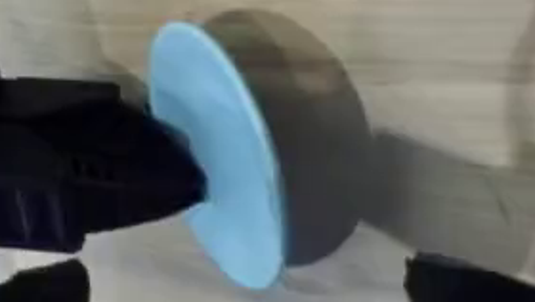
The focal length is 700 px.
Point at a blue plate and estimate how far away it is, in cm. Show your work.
Pixel: (203, 102)
Opposite edges: (179, 24), (263, 288)
Size in pixels = sqrt((263 - 179)**2 + (288 - 24)**2) = 277 px
Actual size ~ 11.0 cm
Depth = focal length * actual size / size in pixels = 700 * 11.0 / 277 = 27.8 cm
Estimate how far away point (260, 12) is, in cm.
28.8
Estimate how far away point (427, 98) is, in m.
0.257
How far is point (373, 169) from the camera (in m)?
0.279
